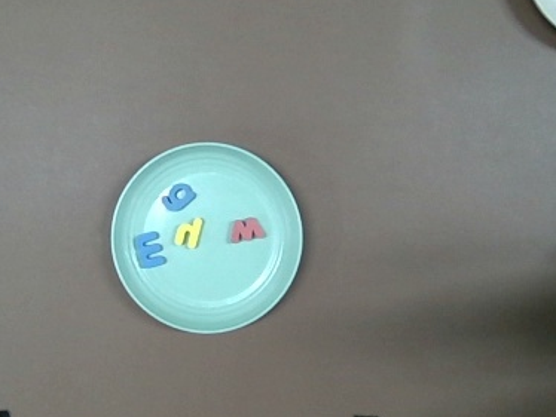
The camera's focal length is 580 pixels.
How wide is the green plate, so I know how far to open the claw, in cm? Answer: 20.0 cm.
How far into the scene is the green plate, counting from the camera, in cm? Answer: 62.5 cm.
